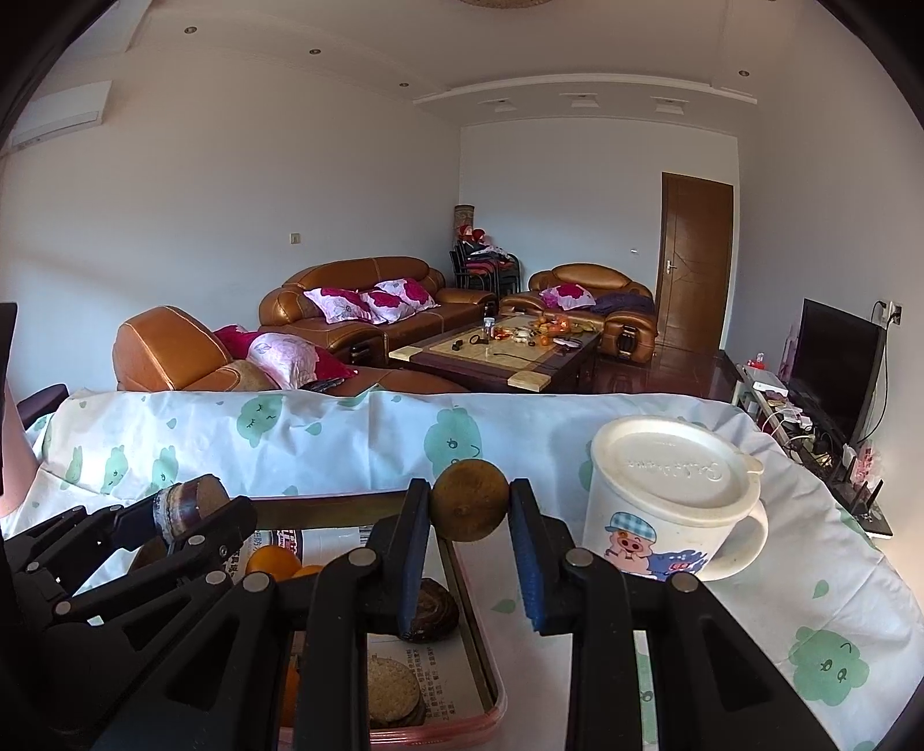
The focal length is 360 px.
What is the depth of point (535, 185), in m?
3.731
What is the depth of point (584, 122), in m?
3.152
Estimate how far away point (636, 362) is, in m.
2.945
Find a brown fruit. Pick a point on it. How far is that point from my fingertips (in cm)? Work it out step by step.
Where the fingertips would meet: pixel (468, 495), depth ~ 12.9 cm
Brown fruit: pixel (469, 507), depth ~ 10.7 cm
Ahead = object depth - fingertip depth = 10.7 - 12.9 = -2.2 cm
Right of the fingertips ~ 0.0 cm
Down from the fingertips ~ -0.2 cm
Straight-line distance = sqrt(ahead**2 + right**2 + down**2) = sqrt((-2.2)**2 + 0.0**2 + (-0.2)**2) = 2.2 cm
